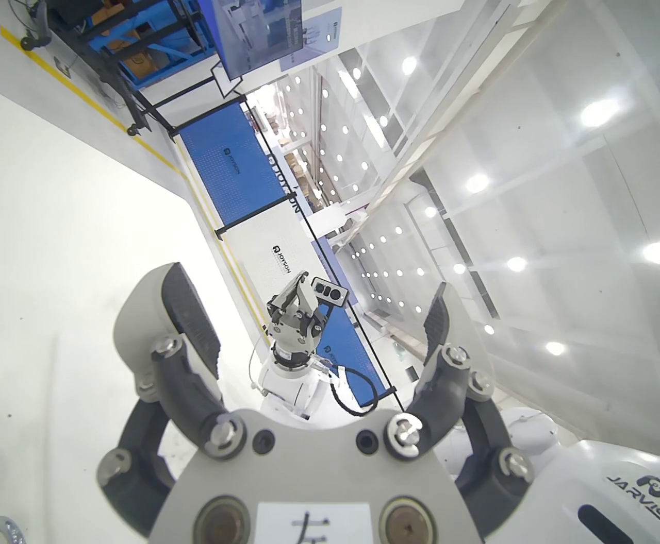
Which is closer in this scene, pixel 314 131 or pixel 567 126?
pixel 567 126

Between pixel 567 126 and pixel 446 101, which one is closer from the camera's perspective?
pixel 567 126

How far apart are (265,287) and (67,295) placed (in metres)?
3.105

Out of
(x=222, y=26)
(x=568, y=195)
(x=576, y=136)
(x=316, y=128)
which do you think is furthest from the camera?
(x=316, y=128)

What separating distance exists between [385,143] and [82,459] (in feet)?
29.446

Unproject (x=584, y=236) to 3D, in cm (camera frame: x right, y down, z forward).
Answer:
(598.5, -82.3, 516.9)

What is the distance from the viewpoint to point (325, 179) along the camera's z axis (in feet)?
26.752

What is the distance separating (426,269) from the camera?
8151 millimetres

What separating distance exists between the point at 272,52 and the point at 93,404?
3.047m

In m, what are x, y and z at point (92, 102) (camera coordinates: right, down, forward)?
(-1.684, -1.252, 1.656)

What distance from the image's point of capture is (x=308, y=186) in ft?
26.087

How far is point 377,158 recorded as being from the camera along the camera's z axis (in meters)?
7.834

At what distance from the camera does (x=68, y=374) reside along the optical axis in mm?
213

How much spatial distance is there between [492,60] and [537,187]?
10.276 feet

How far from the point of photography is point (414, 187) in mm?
7865

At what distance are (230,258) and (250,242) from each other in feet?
1.127

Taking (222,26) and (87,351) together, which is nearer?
(87,351)

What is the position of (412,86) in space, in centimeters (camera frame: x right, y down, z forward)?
(262.5, -528.1, 675.4)

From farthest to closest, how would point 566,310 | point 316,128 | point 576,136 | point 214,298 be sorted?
point 316,128, point 566,310, point 576,136, point 214,298

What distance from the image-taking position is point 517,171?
19.973 feet

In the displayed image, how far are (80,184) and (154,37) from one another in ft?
8.023

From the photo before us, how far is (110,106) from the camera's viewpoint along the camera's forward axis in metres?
1.908

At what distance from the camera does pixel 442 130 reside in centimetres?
727.0
